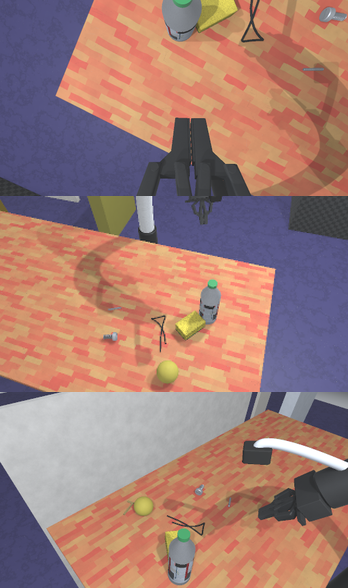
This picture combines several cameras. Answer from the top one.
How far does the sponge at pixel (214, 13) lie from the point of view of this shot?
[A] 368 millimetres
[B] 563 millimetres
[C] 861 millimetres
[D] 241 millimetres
A
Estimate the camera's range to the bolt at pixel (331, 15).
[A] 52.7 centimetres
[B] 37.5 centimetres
B
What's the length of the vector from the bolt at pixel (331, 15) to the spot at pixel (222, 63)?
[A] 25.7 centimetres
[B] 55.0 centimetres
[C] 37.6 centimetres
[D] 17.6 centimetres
A
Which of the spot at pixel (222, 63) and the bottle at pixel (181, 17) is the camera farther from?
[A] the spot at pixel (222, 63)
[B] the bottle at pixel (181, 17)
A
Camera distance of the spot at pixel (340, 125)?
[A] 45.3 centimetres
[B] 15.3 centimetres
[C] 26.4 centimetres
A
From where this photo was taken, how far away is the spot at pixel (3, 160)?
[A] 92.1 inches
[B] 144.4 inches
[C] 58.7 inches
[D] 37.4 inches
C
